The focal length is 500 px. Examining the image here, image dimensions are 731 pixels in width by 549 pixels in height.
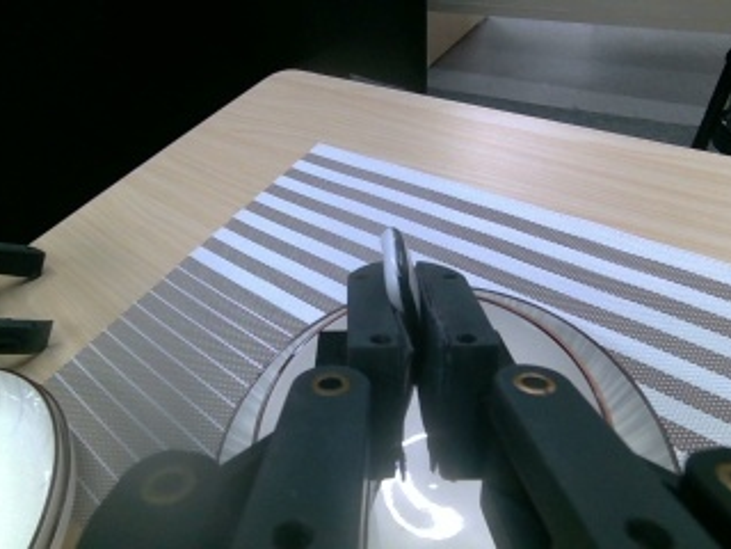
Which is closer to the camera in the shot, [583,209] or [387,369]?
[387,369]

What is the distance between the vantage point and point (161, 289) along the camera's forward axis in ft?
1.12

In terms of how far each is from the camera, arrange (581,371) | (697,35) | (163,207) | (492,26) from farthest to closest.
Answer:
(492,26) > (697,35) > (163,207) > (581,371)

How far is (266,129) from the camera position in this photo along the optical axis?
0.46 metres

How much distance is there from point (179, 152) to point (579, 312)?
1.238 ft

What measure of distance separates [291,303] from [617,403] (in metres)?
0.19

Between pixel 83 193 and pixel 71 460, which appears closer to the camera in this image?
pixel 71 460

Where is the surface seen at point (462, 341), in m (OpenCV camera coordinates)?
(0.016, 0.011, 0.080)

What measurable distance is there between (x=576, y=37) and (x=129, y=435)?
6.554ft

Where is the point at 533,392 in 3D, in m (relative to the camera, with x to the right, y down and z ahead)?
(0.023, 0.016, 0.069)

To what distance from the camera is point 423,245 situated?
32.2cm

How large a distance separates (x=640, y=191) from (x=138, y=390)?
33.4 cm

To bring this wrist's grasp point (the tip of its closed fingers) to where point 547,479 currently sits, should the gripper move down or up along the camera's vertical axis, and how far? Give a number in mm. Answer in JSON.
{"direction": "down", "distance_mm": 17}

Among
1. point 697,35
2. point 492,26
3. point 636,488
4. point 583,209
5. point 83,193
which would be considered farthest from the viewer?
point 492,26

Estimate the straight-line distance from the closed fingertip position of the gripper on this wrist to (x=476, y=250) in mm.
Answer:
208

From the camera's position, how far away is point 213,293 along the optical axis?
1.079 ft

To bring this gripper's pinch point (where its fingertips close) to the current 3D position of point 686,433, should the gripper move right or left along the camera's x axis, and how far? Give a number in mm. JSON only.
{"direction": "right", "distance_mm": 132}

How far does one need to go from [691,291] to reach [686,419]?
76 millimetres

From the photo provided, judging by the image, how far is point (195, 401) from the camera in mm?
275

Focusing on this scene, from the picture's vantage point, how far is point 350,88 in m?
0.48

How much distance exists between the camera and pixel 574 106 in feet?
4.96

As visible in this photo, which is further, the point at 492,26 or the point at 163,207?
the point at 492,26

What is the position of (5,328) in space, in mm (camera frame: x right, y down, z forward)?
(-221, 33, 298)

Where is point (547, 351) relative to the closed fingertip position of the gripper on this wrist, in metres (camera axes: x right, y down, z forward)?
(0.057, 0.021, 0.062)

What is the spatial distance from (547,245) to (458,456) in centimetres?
24.4

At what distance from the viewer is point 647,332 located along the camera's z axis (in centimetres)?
25.1

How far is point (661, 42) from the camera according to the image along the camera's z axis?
5.427 feet
